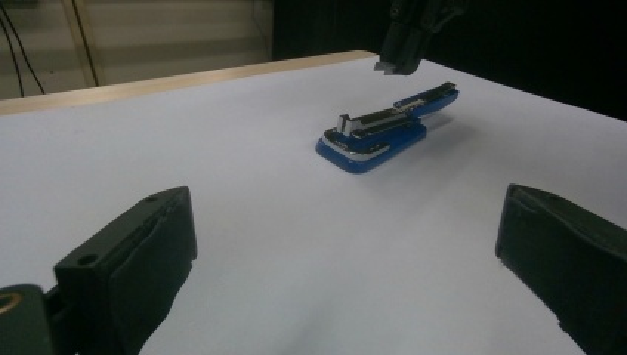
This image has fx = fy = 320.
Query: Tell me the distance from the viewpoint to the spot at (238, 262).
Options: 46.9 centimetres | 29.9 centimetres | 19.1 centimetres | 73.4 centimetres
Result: 19.1 centimetres
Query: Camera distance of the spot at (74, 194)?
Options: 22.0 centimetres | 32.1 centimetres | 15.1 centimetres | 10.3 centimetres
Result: 22.0 centimetres
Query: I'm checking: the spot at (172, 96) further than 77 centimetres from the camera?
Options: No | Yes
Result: No
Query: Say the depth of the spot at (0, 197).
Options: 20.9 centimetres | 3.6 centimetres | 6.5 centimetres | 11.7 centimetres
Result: 20.9 centimetres
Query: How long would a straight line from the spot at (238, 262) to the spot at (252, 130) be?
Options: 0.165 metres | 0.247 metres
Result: 0.165 metres
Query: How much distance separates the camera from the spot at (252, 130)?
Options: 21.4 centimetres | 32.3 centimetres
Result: 32.3 centimetres
